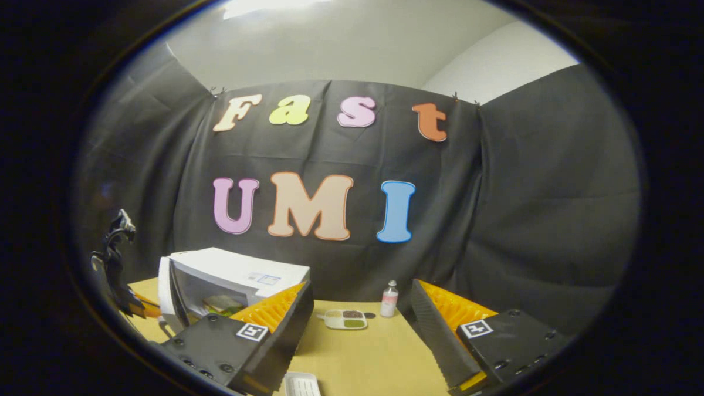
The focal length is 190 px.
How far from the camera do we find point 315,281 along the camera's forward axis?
780mm

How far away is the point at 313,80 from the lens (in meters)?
0.951

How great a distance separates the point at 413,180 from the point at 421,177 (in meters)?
0.048

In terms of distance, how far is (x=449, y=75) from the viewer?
1320 millimetres

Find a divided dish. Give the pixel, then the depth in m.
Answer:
[343, 319], 0.600 m

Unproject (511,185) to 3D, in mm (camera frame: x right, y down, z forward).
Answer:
(688, -73, 599)

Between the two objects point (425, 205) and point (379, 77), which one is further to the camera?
point (379, 77)

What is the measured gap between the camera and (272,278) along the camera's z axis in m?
0.445

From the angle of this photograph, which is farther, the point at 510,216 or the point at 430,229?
the point at 430,229

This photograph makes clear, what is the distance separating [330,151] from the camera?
864 millimetres

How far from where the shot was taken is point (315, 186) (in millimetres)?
836

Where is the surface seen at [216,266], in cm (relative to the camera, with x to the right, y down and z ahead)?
(-41.3, 22.5, 42.3)

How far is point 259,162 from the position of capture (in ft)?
2.745

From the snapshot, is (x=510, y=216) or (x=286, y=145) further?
(x=286, y=145)

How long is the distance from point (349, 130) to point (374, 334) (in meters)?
1.018

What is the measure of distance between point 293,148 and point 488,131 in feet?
3.372

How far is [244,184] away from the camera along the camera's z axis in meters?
0.807

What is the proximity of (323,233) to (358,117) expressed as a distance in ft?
2.208
